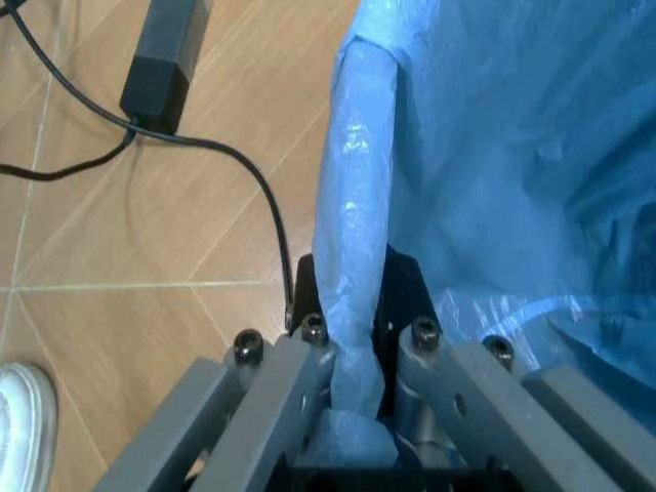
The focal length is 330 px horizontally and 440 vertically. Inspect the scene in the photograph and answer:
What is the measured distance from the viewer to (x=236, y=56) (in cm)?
35.7

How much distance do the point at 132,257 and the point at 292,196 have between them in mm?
165

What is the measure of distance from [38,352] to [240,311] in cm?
20.1

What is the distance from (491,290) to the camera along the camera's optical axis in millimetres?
230

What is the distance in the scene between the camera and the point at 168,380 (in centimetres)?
29.8

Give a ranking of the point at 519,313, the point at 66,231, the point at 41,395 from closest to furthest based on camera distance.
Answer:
1. the point at 519,313
2. the point at 41,395
3. the point at 66,231

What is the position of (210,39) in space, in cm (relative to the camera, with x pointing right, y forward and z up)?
(-12.9, 36.5, 17.1)

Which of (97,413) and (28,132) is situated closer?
(97,413)

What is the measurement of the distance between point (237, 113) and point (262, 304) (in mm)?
153

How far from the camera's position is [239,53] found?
0.358 m

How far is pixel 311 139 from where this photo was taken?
332 millimetres

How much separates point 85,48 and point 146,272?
0.222 metres

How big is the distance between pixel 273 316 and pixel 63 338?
20.7 centimetres

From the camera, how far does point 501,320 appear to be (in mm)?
230

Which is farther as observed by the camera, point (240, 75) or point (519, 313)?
point (240, 75)

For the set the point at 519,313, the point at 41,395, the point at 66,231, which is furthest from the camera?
the point at 66,231

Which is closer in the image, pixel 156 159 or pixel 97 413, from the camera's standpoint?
pixel 97 413

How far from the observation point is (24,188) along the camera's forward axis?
353 millimetres

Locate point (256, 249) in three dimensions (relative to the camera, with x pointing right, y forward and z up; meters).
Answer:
(-0.067, 0.315, -0.003)

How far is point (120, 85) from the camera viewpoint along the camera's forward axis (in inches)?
14.29

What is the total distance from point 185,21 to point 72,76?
0.146 meters

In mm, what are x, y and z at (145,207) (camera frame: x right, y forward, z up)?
(-185, 334, 29)

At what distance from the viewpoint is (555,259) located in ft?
0.722
